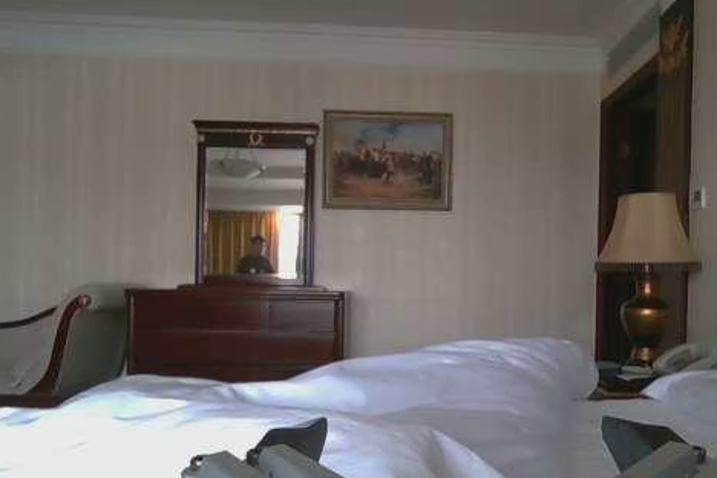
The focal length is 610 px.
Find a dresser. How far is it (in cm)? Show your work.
Location: (221, 333)
Edges: (129, 333), (343, 333)
Size in pixels = 343 - 129 = 214 px
Real size ≈ 111.9 cm
Distance from the camera = focal length * real size / size in pixels = 610 * 111.9 / 214 = 319.0 cm
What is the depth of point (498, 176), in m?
3.736
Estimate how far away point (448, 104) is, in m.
3.705
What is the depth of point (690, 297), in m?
2.585
